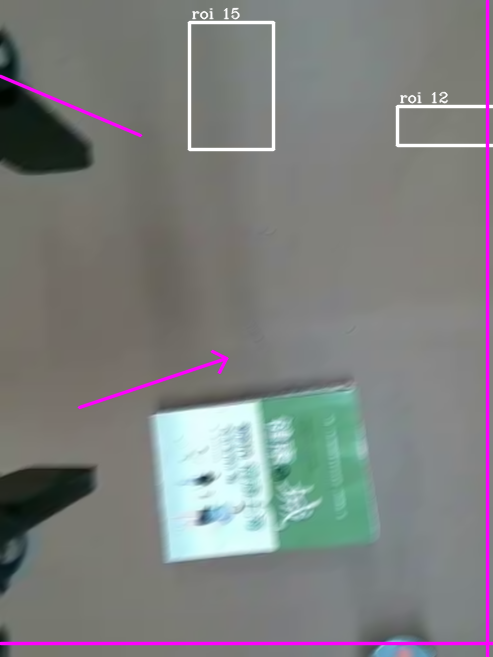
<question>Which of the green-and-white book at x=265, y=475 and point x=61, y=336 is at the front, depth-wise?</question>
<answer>The green-and-white book at x=265, y=475.</answer>
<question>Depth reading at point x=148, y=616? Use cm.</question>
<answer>61.3 cm.</answer>
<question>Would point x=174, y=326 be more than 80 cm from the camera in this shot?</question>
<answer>No.</answer>
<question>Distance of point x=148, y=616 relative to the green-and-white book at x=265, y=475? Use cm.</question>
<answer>24.5 cm.</answer>
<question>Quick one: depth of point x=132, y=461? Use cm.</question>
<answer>63.0 cm.</answer>
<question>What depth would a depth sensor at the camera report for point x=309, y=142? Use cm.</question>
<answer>63.1 cm.</answer>
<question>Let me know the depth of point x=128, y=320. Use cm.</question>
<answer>64.5 cm.</answer>
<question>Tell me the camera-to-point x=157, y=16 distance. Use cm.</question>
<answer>67.0 cm.</answer>
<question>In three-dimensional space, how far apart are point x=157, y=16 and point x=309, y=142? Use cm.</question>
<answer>26.4 cm.</answer>
